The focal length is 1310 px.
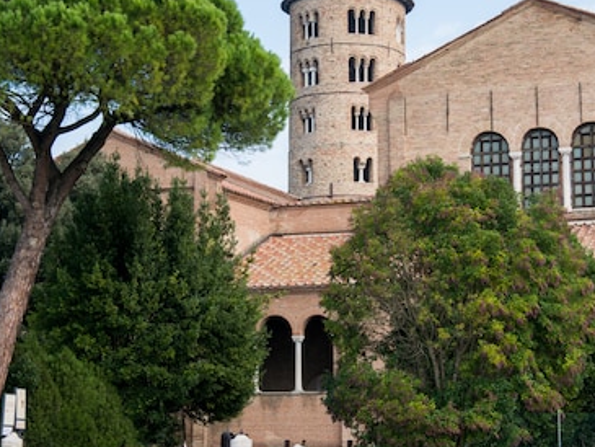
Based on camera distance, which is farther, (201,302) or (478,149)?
(478,149)

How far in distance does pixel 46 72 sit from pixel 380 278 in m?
7.97

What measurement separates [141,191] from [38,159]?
12.6 feet

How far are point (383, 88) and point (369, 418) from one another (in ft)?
62.4

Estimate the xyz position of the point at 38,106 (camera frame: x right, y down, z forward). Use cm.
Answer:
(-549, -247, 2781)

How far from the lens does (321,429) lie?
38.7 metres

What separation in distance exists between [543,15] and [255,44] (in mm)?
14015

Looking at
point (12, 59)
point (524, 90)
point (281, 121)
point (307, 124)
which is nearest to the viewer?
point (12, 59)

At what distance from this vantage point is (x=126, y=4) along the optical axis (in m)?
26.8

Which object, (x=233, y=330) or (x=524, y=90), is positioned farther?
(x=524, y=90)

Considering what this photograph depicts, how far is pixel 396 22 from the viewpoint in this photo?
3024 inches

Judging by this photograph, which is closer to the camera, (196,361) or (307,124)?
(196,361)

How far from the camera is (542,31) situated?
134 ft

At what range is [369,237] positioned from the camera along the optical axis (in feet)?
90.6

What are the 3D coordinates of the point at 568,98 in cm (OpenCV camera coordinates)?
(842, -388, 4038)

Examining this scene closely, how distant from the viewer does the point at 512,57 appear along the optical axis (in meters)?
41.2

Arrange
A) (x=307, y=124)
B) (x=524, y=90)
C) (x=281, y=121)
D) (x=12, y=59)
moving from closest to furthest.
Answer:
(x=12, y=59), (x=281, y=121), (x=524, y=90), (x=307, y=124)

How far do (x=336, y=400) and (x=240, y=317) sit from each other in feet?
16.7

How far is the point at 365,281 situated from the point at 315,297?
12.2 metres

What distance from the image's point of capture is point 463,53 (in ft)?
137

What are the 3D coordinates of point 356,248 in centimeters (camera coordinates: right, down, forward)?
(124, 54, 2773)

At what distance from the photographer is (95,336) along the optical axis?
3010 centimetres

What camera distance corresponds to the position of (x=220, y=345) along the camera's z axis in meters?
31.0
